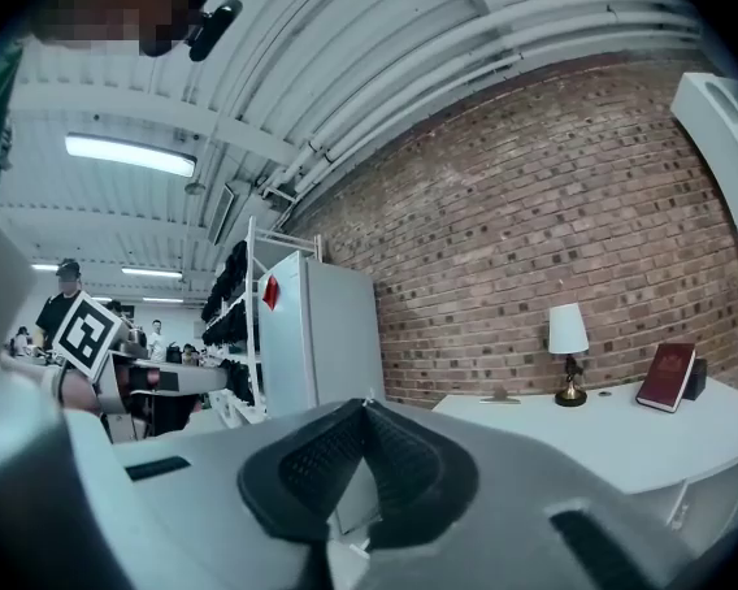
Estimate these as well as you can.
**Question:** How far is the spot at (530, 399) from where the picture was taken?
**Answer:** 63.7 cm.

**Question:** What distance is the spot at (526, 397) from the camera at?
**Answer:** 66.7 cm.

**Question:** Distance of the spot at (215, 268) from the lens?
**Answer:** 381.3 cm.

**Question:** For this image, is the camera closer to the spot at (370, 233) or not, when compared with the spot at (507, 261)? Return a boolean.
**Answer:** False

**Question:** Can you estimate how far the spot at (333, 354) is from the spot at (215, 268)?
**Answer:** 460.0 cm.

**Question:** How far does the spot at (524, 322) lie from the point of view of this shot?
**Answer:** 74.1 cm.

